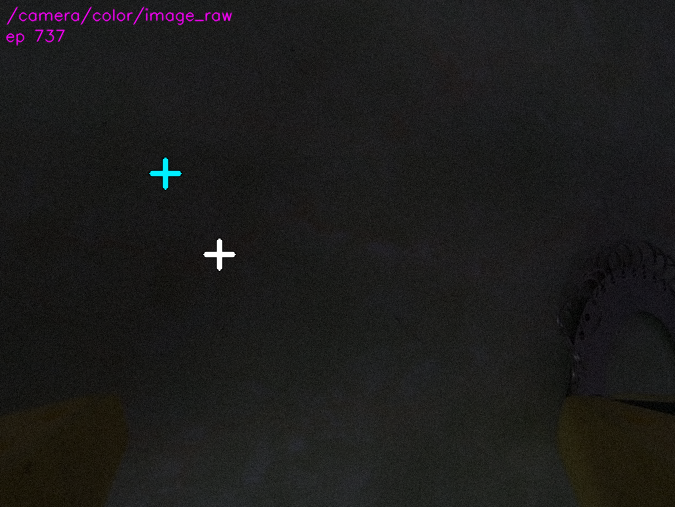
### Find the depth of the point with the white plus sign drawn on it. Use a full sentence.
The estimated depth of the point with the white plus sign drawn on it from the camera is 15.0 cm.

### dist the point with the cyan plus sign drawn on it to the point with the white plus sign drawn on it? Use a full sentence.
Between the point with the cyan plus sign drawn on it and the point with the white plus sign drawn on it, the distance is 3.2 cm.

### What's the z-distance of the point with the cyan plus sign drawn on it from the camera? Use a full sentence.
From the viewpoint of this photo, the point with the cyan plus sign drawn on it is 14.6 cm away.

